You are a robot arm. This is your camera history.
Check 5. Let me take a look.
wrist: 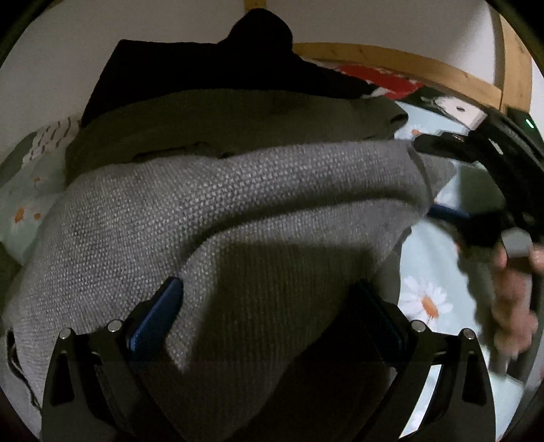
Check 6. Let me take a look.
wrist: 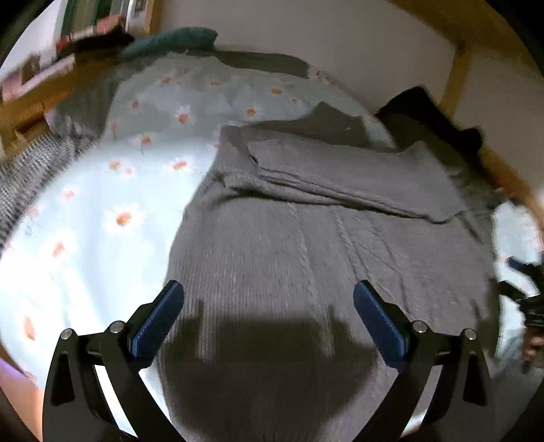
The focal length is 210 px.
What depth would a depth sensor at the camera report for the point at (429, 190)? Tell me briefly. About 343mm from the camera.
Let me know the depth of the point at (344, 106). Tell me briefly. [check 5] 221mm, roughly.
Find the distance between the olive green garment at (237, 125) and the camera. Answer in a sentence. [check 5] The camera is 205mm from the olive green garment at (237, 125).
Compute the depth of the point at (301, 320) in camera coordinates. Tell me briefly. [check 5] Close to 95mm.
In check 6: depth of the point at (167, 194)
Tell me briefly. Depth: 250mm.
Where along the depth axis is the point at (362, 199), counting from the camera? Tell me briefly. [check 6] 267mm from the camera.
